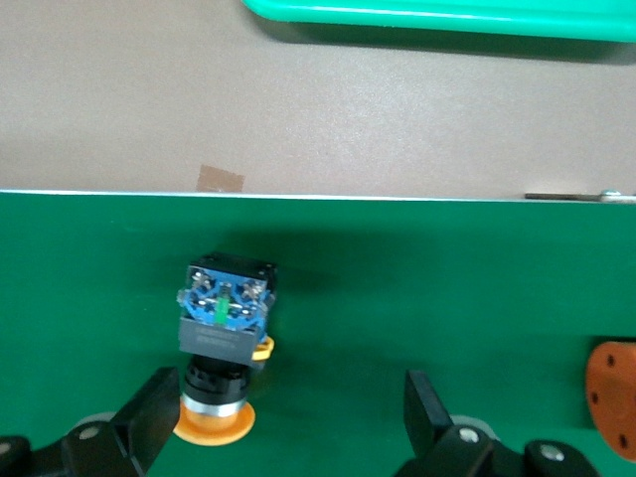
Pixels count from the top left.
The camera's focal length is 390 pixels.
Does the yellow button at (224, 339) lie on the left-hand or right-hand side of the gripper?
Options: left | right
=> left
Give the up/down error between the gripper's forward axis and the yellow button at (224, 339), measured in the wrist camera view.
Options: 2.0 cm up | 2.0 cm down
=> 2.0 cm up
